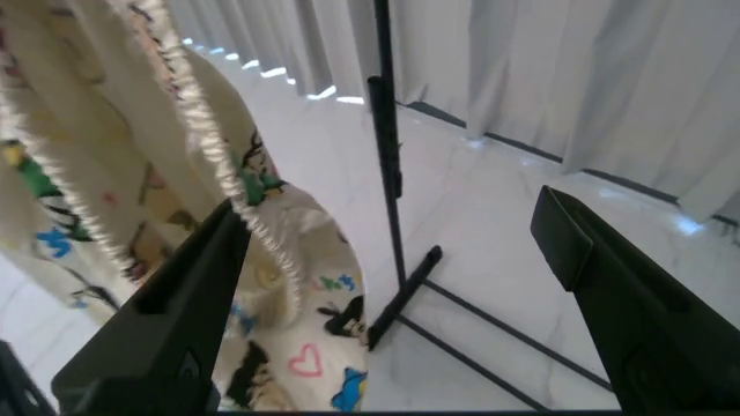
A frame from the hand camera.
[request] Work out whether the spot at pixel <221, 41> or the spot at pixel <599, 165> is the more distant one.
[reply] Out of the spot at pixel <221, 41> and the spot at pixel <599, 165>, the one further from the camera is the spot at pixel <221, 41>.
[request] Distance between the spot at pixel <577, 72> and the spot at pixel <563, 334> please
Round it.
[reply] Going straight from the spot at pixel <577, 72> to the spot at pixel <563, 334> covers 0.8 m.
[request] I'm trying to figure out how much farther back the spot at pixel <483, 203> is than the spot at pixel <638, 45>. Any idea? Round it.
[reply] The depth of the spot at pixel <483, 203> exceeds that of the spot at pixel <638, 45> by 0.3 m.
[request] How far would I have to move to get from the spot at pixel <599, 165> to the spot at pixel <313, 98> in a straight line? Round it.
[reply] The vector from the spot at pixel <599, 165> to the spot at pixel <313, 98> has a length of 1.3 m.
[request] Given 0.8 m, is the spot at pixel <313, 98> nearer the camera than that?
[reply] No
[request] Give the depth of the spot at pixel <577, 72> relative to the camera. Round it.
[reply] The distance from the camera to the spot at pixel <577, 72> is 1.2 m.
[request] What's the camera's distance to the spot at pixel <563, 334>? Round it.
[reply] In camera coordinates, the spot at pixel <563, 334> has a depth of 1.0 m.
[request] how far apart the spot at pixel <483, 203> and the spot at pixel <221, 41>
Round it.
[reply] Going straight from the spot at pixel <483, 203> to the spot at pixel <221, 41> covers 1.9 m.
